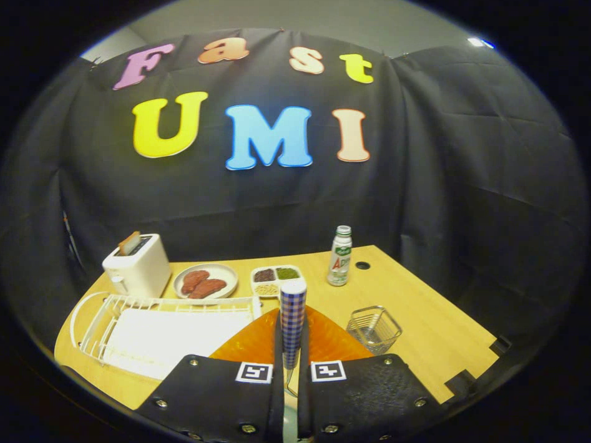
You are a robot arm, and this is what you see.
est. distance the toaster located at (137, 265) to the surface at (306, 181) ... 74.2 centimetres
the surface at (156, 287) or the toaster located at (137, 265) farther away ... the surface at (156, 287)
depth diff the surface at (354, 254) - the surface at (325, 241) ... -18.7 centimetres
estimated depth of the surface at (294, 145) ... 82.3 centimetres
